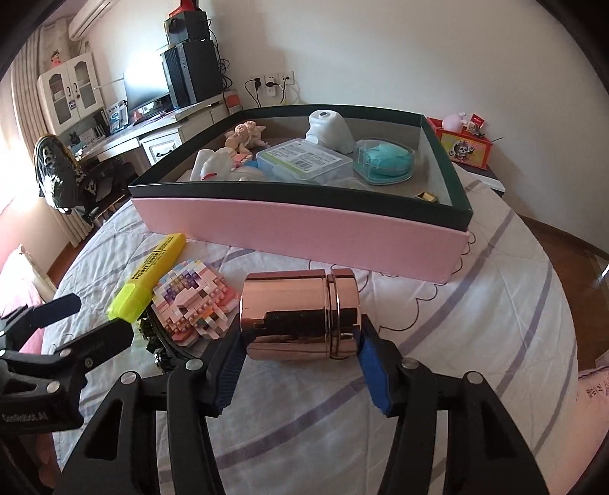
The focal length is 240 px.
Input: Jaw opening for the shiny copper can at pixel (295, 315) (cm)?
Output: roughly 5.2 centimetres
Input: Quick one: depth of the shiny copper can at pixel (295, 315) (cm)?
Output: roughly 9.8 centimetres
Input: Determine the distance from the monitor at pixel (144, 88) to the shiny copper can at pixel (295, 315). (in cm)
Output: roughly 179.8 centimetres
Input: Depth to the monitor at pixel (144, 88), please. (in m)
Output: roughly 0.982 metres
